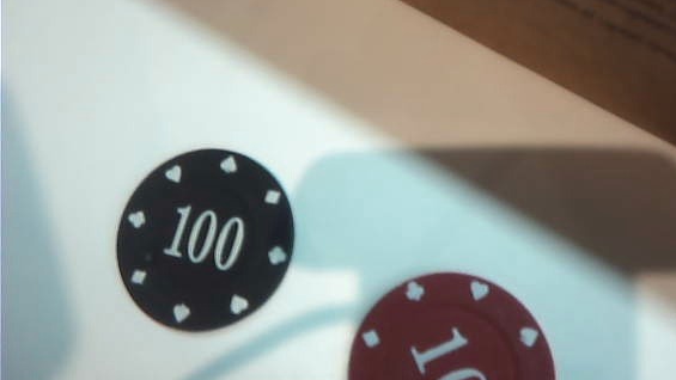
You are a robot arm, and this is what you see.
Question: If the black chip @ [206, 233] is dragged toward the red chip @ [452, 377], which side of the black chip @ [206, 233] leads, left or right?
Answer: Right

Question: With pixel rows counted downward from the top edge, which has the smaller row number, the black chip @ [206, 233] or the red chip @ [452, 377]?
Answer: The black chip

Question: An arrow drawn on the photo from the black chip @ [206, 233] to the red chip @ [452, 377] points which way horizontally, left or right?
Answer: Right

